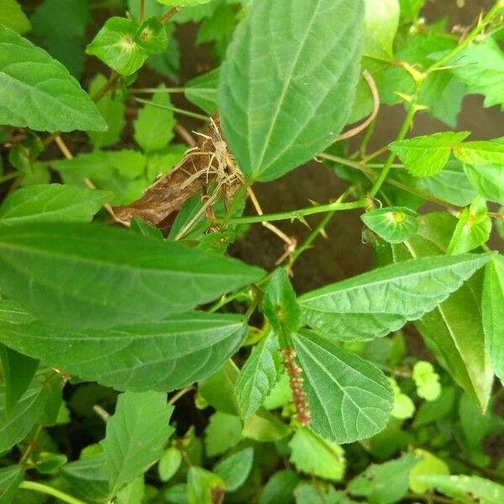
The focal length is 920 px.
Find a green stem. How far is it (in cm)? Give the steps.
Location: (301, 212)
Endpoints: (231, 223), (365, 202)
Size in the image = √((365 - 231)² + (223 - 202)²) = 136 px
Real size ≈ 4.6 cm
Depth = focal length × real size / size in the image = 920 × 4.6 / 136 = 31.1 cm
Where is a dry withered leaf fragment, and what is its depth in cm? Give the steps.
Location: (189, 181)
Endpoints: (122, 220), (229, 153)
Size in the image = √((229 - 122)² + (220 - 153)²) = 126 px
Real size ≈ 4.7 cm
Depth = focal length × real size / size in the image = 920 × 4.7 / 126 = 34.3 cm
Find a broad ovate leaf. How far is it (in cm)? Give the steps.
Location: (453, 312)
Endpoints: (421, 223), (483, 409)
Size in the image = √((483 - 421)² + (409 - 223)²) = 196 px
Real size ≈ 7.7 cm
Depth = focal length × real size / size in the image = 920 × 7.7 / 196 = 36.1 cm
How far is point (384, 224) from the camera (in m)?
0.32
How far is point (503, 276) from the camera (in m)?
0.34
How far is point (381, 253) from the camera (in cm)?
37.7
